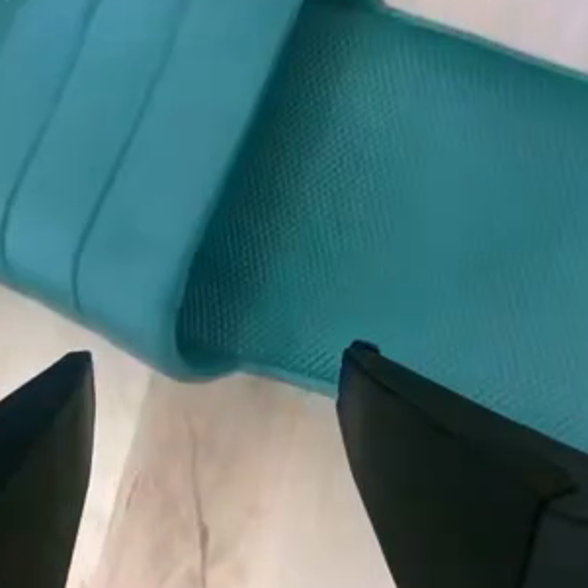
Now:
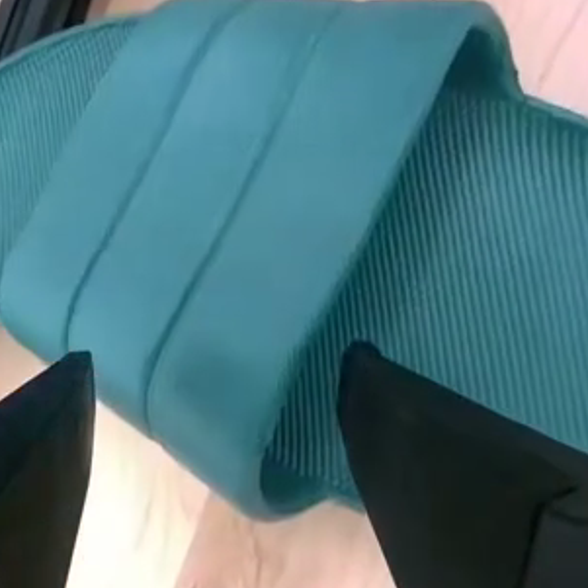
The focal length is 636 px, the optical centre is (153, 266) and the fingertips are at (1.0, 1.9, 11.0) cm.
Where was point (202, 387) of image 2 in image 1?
[121, 266]
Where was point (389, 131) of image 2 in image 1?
[262, 36]
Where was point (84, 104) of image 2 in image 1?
[4, 39]
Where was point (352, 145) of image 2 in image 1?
[233, 51]
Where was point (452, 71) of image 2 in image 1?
out of view
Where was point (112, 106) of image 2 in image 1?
[28, 37]
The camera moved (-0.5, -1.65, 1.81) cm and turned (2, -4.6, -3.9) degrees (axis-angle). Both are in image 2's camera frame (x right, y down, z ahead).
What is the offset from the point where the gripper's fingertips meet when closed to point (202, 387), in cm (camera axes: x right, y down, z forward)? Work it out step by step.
Same point in image 1: (121, 266)
Lens distortion: small
Corrected for the turn = (121, 266) rotated by (-2, 4.6, 3.9) degrees = (171, 288)
Disparity in y = 288 - 387 = -99 px
Pixels from centre = 288 - 266 = 22 px
Depth = (focal length * move down - pixels from centre * move ahead) / disparity = (636 * (-1.65) - 22 * 1.81) / (-99) = (-1049.4 - 39.82) / (-99) = -1089.22 / (-99) = 11.0 cm
Right of the camera = (x - centre x) * depth / focal length = (202 - 153) * 11.0 / 636 = 0.8 cm
Down from the camera = (y - centre y) * depth / focal length = (387 - 266) * 11.0 / 636 = 2.1 cm
Offset = (right, down, depth) - fingertips = (0.8, 2.1, 11.0) - (1.0, 1.9, 11.0) = (-0.2, 0.2, 0.0) cm
Would closing now pinch that exact spot? yes
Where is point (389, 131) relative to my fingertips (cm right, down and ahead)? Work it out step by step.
Same point in image 1: (262, 36)
Lens distortion: small
Corrected for the turn = (262, 36) rotated by (-2, 4.6, 3.9) degrees = (329, 67)
Disparity in y = 67 - 131 = -64 px
Pixels from centre = 67 - 266 = -199 px
Depth = (focal length * move down - pixels from centre * move ahead) / disparity = (636 * (-1.65) - (-199) * 1.81) / (-64) = (-1049.4 - (-360.19)) / (-64) = -689.21 / (-64) = 10.8 cm
Right of the camera = (x - centre x) * depth / focal length = (389 - 153) * 10.8 / 636 = 4.0 cm
Down from the camera = (y - centre y) * depth / focal length = (131 - 266) * 10.8 / 636 = -2.3 cm
Offset = (right, down, depth) - fingertips = (4.0, -2.3, 10.8) - (1.0, 1.9, 11.0) = (3.0, -4.2, -0.2) cm
Would closing now pinch that exact spot? no
